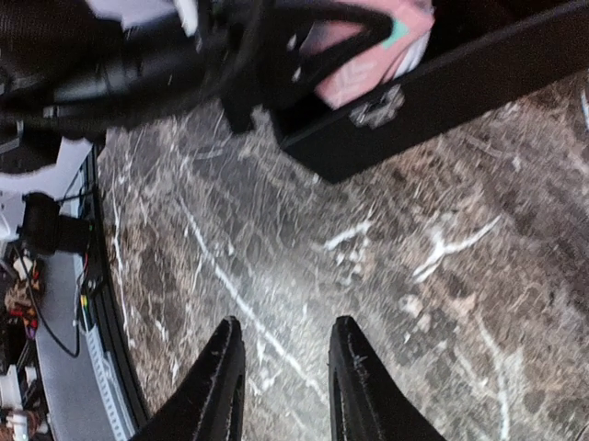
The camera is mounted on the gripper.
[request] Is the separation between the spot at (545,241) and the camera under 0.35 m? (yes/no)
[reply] yes
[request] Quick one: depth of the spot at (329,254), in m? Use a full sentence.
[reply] Measured from the camera, the spot at (329,254) is 0.237 m away.
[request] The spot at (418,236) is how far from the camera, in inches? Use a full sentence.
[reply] The camera sees the spot at (418,236) at a depth of 8.0 in.
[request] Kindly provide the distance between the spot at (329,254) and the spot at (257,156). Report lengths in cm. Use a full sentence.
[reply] The direct distance between the spot at (329,254) and the spot at (257,156) works out to 12.1 cm.
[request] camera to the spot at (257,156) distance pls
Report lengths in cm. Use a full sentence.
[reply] The distance between the lens and the spot at (257,156) is 29.7 cm.
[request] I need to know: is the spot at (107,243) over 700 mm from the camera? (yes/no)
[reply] no
